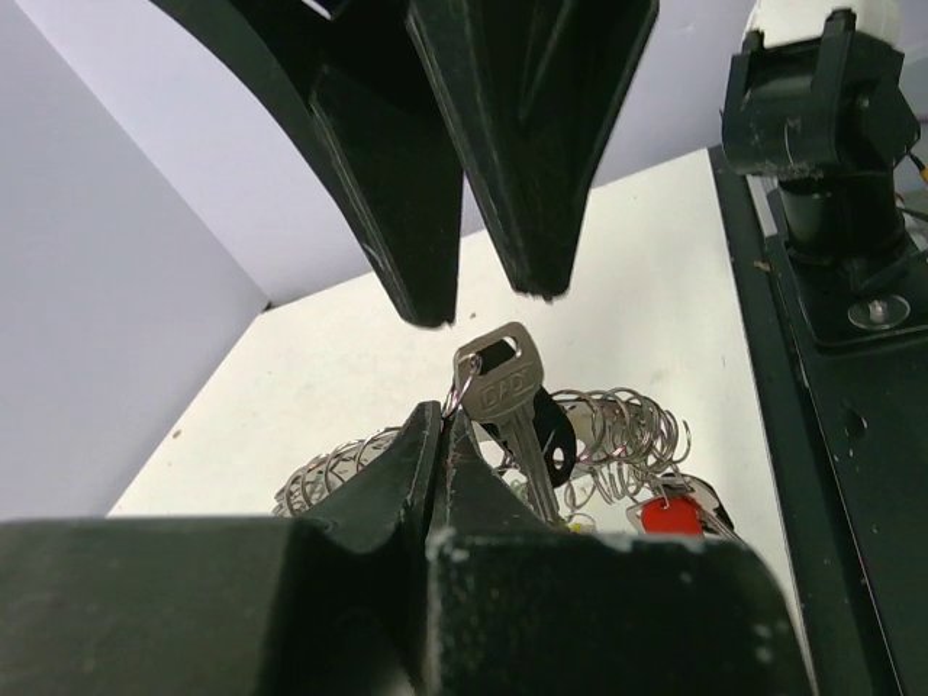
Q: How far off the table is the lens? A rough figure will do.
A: 285 millimeters
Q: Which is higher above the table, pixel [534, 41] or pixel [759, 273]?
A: pixel [534, 41]
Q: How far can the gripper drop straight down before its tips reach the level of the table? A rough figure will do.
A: 196 millimeters
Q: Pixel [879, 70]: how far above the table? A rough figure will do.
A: 128 millimeters
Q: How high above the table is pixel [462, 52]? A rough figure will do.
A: 268 millimeters
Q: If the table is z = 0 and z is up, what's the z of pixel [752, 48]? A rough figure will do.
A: 159 millimeters
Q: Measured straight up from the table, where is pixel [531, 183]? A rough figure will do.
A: 239 millimeters
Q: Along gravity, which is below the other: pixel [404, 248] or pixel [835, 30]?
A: pixel [835, 30]
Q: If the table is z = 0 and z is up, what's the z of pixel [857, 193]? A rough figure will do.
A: 60 millimeters
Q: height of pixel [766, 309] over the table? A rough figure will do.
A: 0 millimeters
